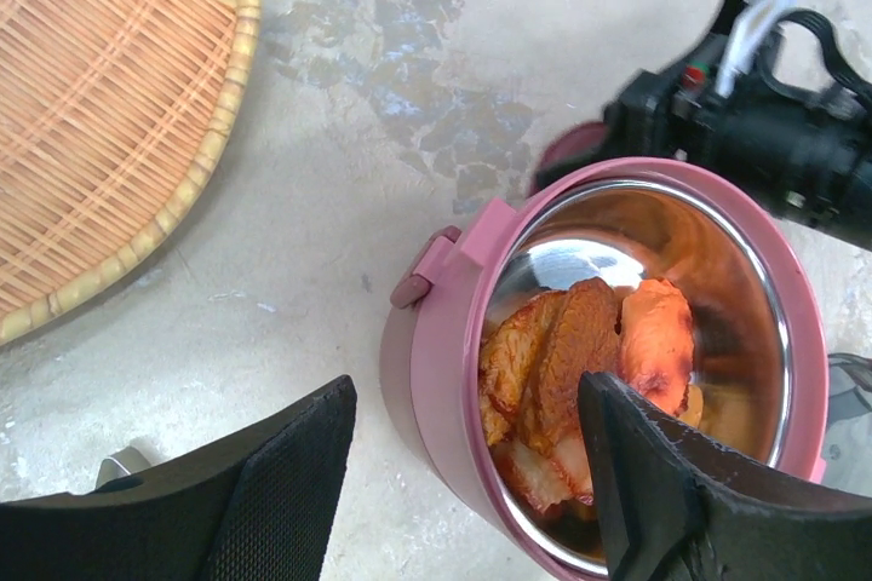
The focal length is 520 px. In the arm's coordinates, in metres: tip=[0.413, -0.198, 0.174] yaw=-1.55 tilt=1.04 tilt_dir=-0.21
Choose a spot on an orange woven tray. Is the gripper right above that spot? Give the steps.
Orange woven tray: at (116, 73)
Going straight down, the gripper lands at: (476, 377)
Offset right in the image ≈ -0.135 m
Offset up in the image ≈ 0.140 m
Image right, in the arm's axes = (cos(yaw), sin(yaw)) = (cos(-1.55), sin(-1.55)) = (0.021, -1.000)
Image up, in the arm's axes = (-sin(yaw), cos(yaw)) = (1.000, 0.021)
Move = offset right · image right + offset up · image up = -0.135 · (0.021, -1.000) + 0.140 · (1.000, 0.021) = (0.137, 0.138) m
Target = tip + move = (0.413, -0.198) + (0.137, 0.138) = (0.550, -0.060) m
Length of the move = √(0.137² + 0.138²) = 0.194 m
Lined up (within 0.02 m)? 0.194 ≥ 0.02, so no
